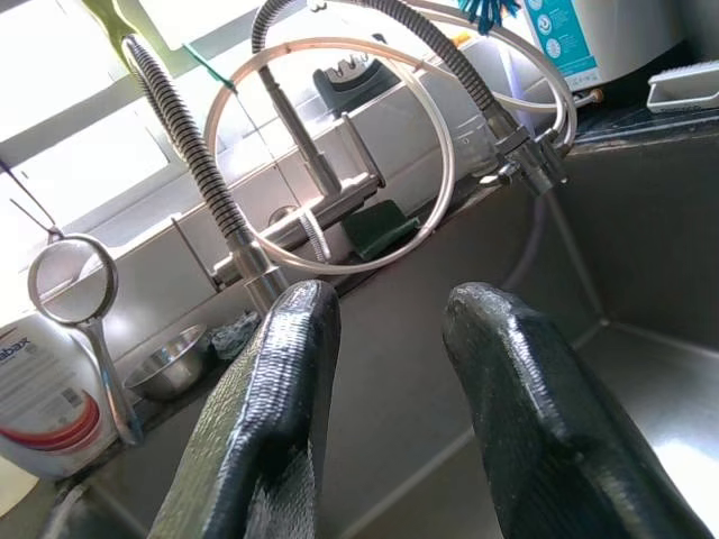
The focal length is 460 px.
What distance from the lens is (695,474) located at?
35.4cm

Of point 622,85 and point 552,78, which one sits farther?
point 622,85

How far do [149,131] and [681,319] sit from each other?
591 millimetres

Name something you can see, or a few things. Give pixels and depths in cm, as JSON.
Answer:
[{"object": "tap hose", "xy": [445, 153], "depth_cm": 48.4}]

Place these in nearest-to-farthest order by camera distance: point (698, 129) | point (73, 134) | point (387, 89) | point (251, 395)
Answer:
point (251, 395), point (698, 129), point (73, 134), point (387, 89)

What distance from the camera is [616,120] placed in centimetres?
41.4

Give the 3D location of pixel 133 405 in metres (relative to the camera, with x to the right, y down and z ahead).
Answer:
(-0.209, 0.123, 0.404)

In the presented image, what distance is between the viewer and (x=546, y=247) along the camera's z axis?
50.2cm

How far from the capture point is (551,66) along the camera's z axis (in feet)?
1.22

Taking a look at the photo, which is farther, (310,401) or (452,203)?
(452,203)

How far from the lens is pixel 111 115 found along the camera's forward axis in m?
0.44

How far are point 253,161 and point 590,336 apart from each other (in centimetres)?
43.8

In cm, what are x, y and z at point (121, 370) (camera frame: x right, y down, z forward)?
(-23.3, 9.6, 42.9)

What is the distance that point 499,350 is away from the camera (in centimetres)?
7.2

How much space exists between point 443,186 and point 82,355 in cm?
37.7

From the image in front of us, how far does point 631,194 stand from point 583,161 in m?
0.05

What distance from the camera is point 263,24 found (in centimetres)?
39.4

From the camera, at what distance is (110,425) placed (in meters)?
0.39
